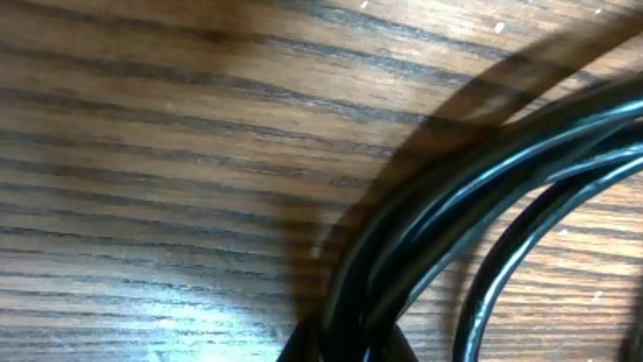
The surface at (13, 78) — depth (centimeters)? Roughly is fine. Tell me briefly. From the lens, the surface at (13, 78) is about 6 cm away.
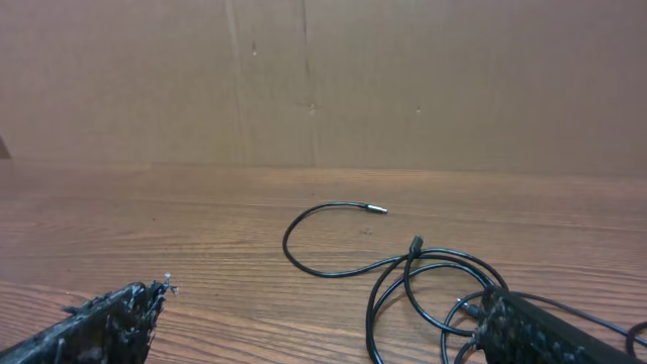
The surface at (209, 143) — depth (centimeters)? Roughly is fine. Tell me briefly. From the lens, the surface at (209, 143) is about 70 cm away.
